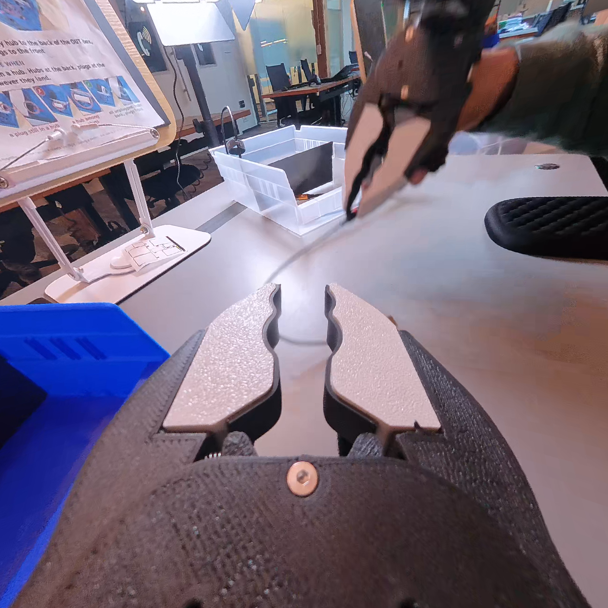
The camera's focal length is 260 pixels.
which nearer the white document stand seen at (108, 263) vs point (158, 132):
Point (158, 132)
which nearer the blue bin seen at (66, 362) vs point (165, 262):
The blue bin seen at (66, 362)
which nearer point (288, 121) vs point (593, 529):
Point (593, 529)
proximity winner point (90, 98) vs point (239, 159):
Point (90, 98)
